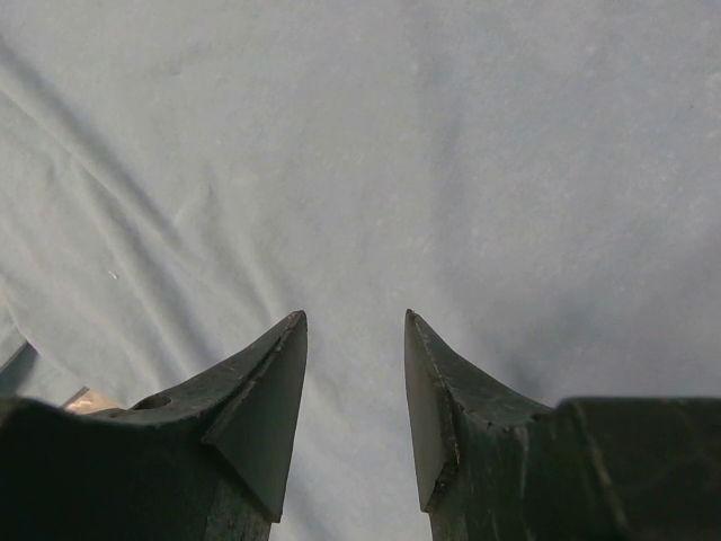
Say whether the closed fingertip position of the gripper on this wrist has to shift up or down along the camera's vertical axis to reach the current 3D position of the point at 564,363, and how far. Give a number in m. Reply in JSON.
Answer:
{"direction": "down", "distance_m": 0.028}

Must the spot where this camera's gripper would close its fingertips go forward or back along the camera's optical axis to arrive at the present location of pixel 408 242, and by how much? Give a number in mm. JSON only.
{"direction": "forward", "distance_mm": 79}

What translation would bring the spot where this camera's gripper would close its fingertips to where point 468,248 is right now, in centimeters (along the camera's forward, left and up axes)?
(7.1, -5.4, 2.8)

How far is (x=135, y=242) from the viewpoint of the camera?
278mm

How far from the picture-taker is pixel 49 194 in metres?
0.29

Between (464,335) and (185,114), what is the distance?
199 millimetres

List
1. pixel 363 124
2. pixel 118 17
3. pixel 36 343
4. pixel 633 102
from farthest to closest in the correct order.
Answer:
pixel 36 343, pixel 118 17, pixel 363 124, pixel 633 102

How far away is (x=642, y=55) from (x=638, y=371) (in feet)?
0.46

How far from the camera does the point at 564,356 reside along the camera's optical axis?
215 millimetres

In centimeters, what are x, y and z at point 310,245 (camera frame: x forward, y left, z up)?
(24.4, 3.2, 1.3)

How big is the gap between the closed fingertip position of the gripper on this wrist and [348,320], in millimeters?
96

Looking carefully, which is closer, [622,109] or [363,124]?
[622,109]

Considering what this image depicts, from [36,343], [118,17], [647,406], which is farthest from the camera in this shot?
[36,343]

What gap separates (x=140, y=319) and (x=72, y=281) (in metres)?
0.06

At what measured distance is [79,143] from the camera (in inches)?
10.96

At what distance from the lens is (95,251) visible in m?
0.29

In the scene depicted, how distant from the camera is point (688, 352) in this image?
0.20 metres

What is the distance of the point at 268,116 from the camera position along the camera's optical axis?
0.24m

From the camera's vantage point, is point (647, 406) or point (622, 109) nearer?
point (647, 406)

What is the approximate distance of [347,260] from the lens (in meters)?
0.24

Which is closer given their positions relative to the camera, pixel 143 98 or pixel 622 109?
pixel 622 109

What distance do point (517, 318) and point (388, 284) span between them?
2.65 inches

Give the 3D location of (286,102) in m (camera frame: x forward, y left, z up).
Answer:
(0.235, 0.044, 0.088)

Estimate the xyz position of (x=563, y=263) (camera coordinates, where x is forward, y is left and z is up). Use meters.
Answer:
(0.208, -0.092, 0.002)

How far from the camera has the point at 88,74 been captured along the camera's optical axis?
0.27 m

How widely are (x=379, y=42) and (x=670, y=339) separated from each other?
19.6 cm

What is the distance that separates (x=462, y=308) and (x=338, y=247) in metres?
0.07
